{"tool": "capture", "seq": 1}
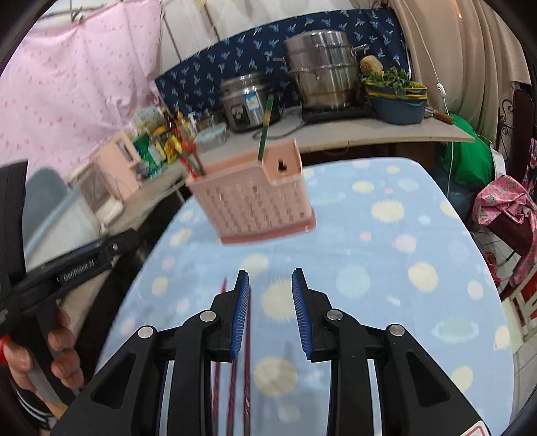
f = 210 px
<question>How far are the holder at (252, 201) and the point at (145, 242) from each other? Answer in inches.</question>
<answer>20.9 inches</answer>
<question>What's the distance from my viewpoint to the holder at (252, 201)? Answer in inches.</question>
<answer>12.9 inches</answer>
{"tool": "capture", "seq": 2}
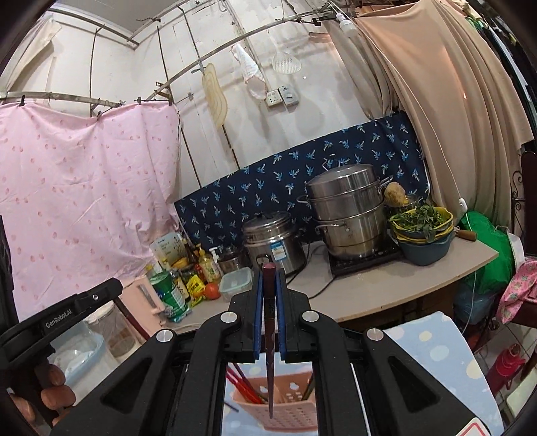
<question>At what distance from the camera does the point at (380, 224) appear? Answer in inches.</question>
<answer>27.0 inches</answer>
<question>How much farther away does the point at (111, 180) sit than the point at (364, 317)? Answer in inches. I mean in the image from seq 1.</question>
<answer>15.1 inches</answer>
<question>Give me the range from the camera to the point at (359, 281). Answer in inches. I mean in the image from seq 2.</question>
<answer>25.8 inches</answer>
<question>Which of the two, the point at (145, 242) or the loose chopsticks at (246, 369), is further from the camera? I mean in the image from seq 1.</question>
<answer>The point at (145, 242)</answer>
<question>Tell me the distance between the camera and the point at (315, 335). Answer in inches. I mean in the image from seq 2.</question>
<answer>2.7 inches</answer>
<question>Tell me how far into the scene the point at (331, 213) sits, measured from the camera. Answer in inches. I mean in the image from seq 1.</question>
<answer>14.8 inches</answer>
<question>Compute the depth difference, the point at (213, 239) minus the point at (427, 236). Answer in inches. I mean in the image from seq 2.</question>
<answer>30.8 inches</answer>
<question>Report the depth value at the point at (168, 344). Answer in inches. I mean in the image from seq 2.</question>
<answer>2.3 inches</answer>
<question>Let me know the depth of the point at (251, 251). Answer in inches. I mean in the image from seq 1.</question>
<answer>14.5 inches</answer>
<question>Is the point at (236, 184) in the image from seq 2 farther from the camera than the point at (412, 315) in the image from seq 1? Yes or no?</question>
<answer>Yes</answer>
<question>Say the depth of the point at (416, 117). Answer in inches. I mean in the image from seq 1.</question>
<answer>20.2 inches</answer>
